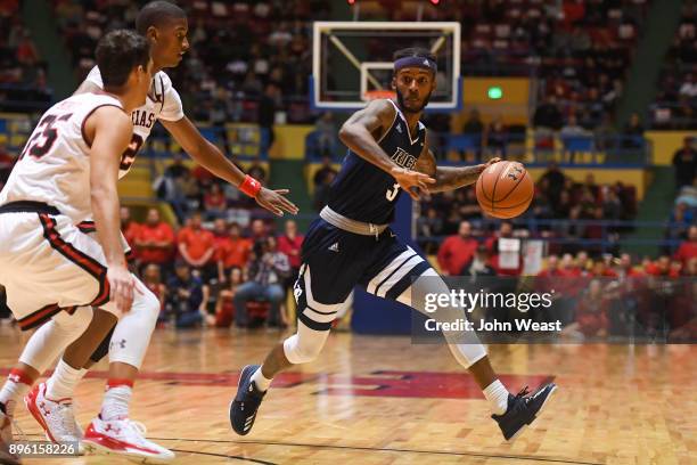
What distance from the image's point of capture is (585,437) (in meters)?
6.70

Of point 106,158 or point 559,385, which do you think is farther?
point 559,385

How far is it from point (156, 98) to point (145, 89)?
1.02 meters

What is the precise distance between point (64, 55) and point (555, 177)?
41.8 ft

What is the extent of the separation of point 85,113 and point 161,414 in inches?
123

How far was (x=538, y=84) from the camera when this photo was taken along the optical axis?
23.0 metres

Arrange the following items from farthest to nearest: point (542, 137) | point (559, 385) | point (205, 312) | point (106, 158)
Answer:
point (542, 137) → point (205, 312) → point (559, 385) → point (106, 158)

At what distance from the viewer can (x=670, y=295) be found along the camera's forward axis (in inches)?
590

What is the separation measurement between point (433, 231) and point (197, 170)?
16.6 ft

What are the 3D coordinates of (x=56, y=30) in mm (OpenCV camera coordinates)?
(-7143, -4943, 25969)

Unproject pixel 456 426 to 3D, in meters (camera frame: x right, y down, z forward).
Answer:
(0.72, 1.30, 7.10)

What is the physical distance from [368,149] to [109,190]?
1.78 metres

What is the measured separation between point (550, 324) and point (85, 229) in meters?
11.3

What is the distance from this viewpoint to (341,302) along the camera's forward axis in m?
6.60

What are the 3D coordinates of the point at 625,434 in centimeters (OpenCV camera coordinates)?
(178, 130, 681)

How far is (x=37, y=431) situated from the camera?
251 inches

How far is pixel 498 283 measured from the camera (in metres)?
15.5

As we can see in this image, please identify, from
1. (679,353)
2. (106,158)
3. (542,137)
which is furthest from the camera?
(542,137)

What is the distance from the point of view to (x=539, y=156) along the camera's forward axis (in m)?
21.5

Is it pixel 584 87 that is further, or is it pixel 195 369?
pixel 584 87

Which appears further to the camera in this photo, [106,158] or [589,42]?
[589,42]

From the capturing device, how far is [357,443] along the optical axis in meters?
6.33

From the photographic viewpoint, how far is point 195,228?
17297 mm
